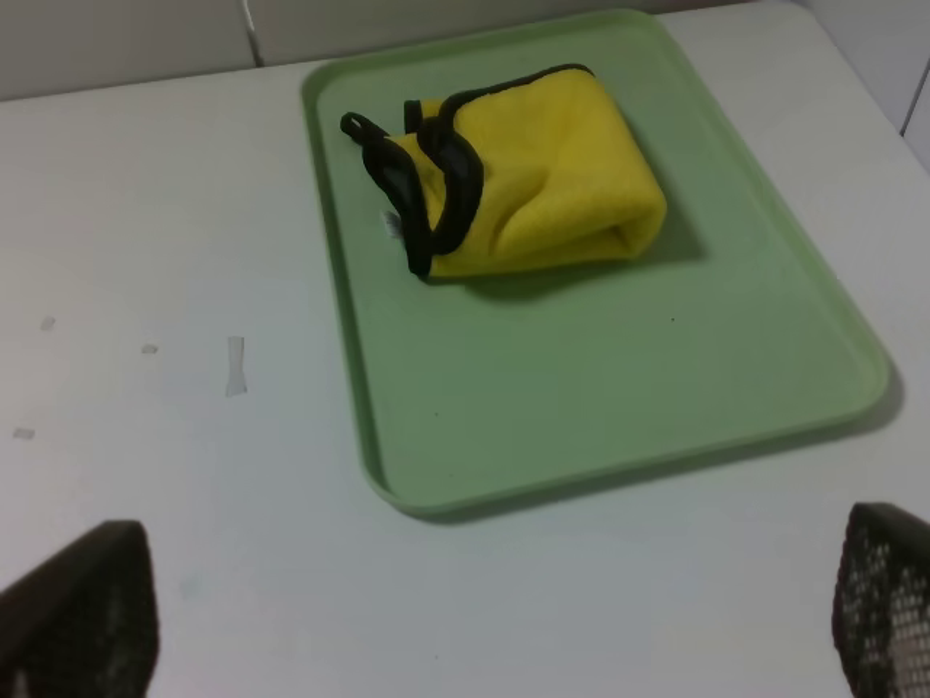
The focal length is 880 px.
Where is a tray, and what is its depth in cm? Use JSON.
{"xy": [509, 386], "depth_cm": 45.7}
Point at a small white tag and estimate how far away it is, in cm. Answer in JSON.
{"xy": [395, 229], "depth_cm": 53.4}
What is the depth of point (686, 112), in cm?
58.9
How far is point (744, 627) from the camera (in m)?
0.375
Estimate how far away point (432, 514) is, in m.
0.414
